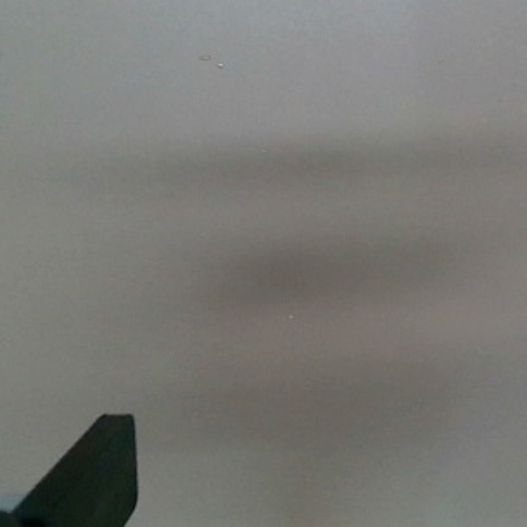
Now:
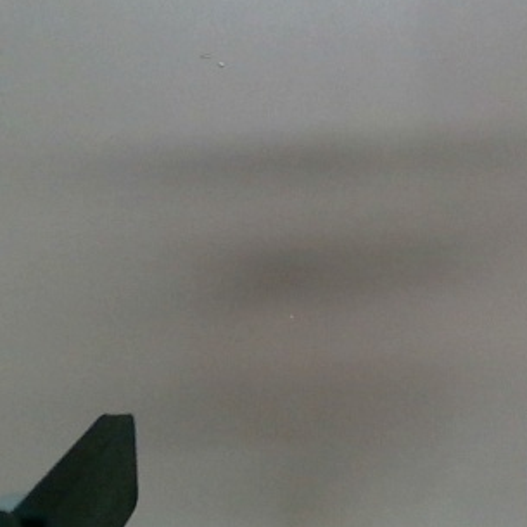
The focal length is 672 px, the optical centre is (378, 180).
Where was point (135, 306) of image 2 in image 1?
[135, 307]
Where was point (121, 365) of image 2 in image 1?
[121, 365]
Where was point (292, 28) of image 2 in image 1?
[291, 29]
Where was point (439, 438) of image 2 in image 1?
[438, 437]
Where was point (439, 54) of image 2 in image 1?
[437, 55]
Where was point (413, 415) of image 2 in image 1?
[413, 415]
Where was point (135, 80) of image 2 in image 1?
[135, 81]
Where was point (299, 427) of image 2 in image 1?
[299, 427]
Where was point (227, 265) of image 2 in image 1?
[226, 265]
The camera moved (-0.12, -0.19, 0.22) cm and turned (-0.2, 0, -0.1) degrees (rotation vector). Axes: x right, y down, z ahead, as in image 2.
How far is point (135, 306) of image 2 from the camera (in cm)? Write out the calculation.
Match in image 1: (135, 307)
Lens distortion: small
With the camera's turn undone = (135, 307) rotated by (0.2, 0, 0.1) degrees = (135, 304)
Disparity in y = 304 - 306 = -2 px, too small to triangulate
Depth ≈ 55.6 cm
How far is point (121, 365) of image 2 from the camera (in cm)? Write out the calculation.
Match in image 1: (121, 365)
Lens distortion: small
With the camera's turn undone = (121, 365) rotated by (0.2, 0, 0.1) degrees = (121, 362)
Disparity in y = 362 - 365 = -3 px, too small to triangulate
Depth ≈ 56.6 cm
